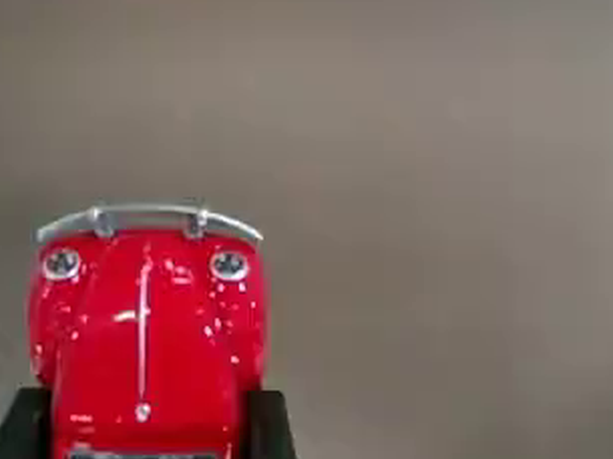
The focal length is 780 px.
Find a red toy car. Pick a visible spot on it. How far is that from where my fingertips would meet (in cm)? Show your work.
Where the fingertips would meet: pixel (153, 429), depth ~ 15.6 cm
Red toy car: pixel (139, 377), depth ~ 12.9 cm
Forward = object depth - fingertip depth = 12.9 - 15.6 = -2.7 cm
Right of the fingertips ~ -0.1 cm
Down from the fingertips ~ -1.7 cm
Straight-line distance = sqrt(forward**2 + right**2 + down**2) = sqrt((-2.7)**2 + (-0.1)**2 + (-1.7)**2) = 3.2 cm
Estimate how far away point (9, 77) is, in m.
0.42
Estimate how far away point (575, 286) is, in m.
0.44
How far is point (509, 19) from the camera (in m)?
0.42
